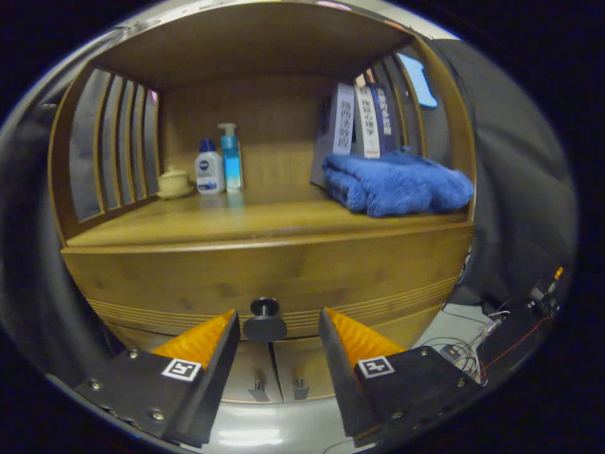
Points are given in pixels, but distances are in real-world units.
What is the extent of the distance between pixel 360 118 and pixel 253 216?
0.972ft

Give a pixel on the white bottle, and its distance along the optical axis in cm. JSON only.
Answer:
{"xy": [209, 167], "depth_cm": 37.9}

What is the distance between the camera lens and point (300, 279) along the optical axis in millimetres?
179

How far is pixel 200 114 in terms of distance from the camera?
0.402m

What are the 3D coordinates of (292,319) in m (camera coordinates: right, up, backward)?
(-0.008, -0.109, -0.193)

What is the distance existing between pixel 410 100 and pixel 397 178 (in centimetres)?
23.9

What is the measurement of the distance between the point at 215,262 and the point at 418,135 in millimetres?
365

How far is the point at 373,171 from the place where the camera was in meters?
0.195

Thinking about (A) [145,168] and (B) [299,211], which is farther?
(A) [145,168]

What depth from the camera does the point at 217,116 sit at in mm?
415

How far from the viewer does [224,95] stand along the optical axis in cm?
39.7

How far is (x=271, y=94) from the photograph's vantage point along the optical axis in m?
0.423

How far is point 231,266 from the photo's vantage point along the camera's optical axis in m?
0.163

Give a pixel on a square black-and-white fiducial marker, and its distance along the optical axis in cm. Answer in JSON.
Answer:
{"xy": [181, 369], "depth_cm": 5.4}

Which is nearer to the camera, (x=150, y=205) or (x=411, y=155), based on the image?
(x=411, y=155)

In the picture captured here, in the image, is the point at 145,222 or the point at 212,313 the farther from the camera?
the point at 145,222

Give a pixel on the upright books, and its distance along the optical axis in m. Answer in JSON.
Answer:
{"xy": [358, 120], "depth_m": 0.329}

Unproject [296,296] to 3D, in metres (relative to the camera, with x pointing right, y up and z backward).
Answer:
(-0.005, -0.074, -0.185)

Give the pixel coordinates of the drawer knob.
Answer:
(265, 321)

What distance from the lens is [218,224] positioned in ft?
0.632

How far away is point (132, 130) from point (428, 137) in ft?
2.916
